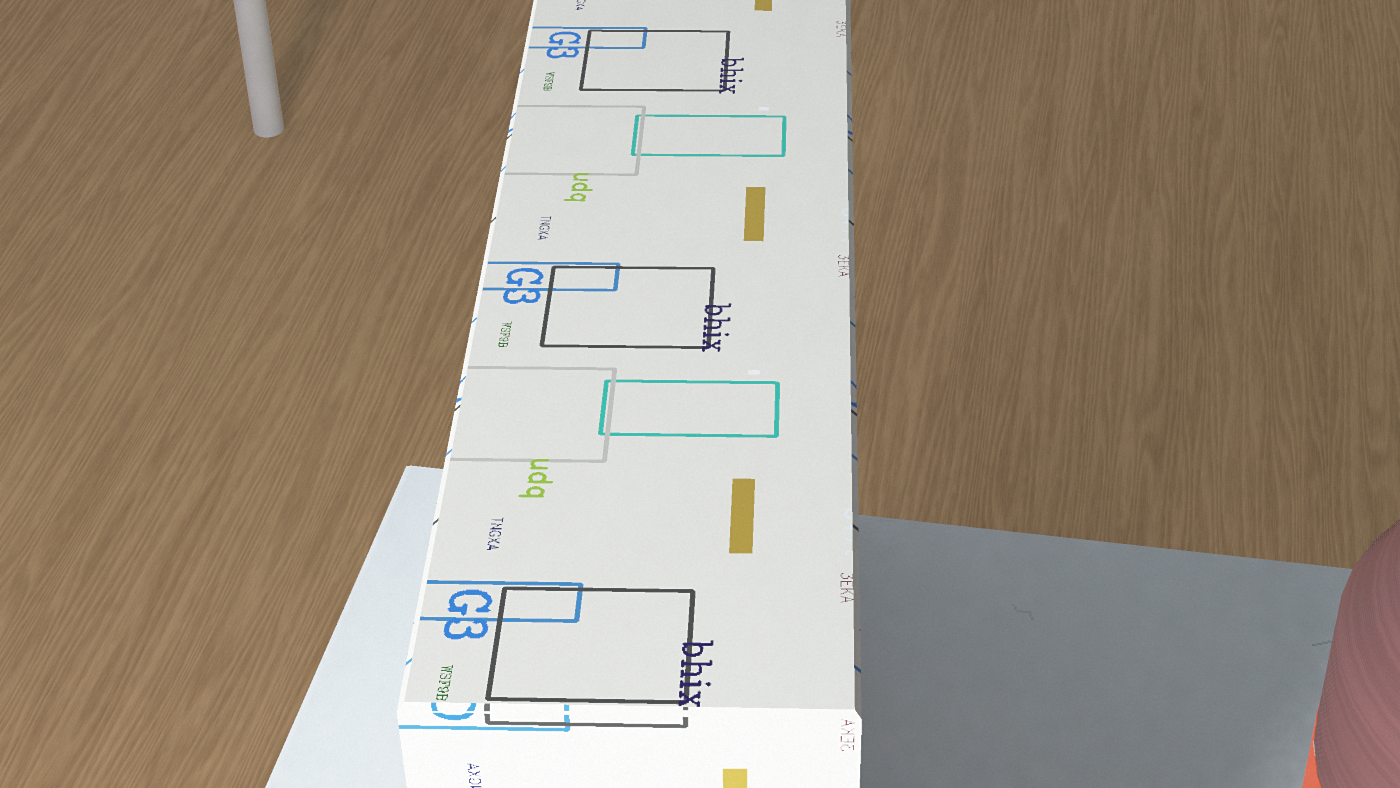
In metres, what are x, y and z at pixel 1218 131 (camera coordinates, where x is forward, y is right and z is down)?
(2.203, 0.474, -0.240)

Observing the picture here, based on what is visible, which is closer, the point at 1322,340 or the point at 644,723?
the point at 644,723

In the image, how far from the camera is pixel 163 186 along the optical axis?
7.094 feet

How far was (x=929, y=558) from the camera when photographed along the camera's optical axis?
1.715 ft

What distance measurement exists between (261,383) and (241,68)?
0.502 metres

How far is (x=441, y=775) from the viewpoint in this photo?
0.282 meters

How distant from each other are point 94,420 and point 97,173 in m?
0.363

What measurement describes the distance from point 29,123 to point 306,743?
1878mm

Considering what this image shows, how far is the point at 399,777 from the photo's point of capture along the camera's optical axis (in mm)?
475

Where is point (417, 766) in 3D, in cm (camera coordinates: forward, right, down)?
(28.1, -3.3, 4.3)

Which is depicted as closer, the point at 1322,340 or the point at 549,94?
the point at 549,94

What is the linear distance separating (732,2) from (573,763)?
16.4 centimetres

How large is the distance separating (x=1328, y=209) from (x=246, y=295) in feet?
3.067

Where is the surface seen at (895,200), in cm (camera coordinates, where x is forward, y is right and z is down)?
(212.4, 17.2, -17.0)

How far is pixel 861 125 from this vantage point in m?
2.222

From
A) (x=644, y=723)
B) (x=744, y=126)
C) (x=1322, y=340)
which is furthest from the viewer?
(x=1322, y=340)

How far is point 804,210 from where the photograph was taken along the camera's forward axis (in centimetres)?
35.3

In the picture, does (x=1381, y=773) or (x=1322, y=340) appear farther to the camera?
(x=1322, y=340)

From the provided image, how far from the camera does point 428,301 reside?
6.620 ft

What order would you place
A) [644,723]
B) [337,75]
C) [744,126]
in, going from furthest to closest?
[337,75] → [744,126] → [644,723]

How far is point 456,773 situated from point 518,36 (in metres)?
2.121

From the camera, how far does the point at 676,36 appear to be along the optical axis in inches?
15.49

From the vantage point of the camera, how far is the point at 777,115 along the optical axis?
1.226ft
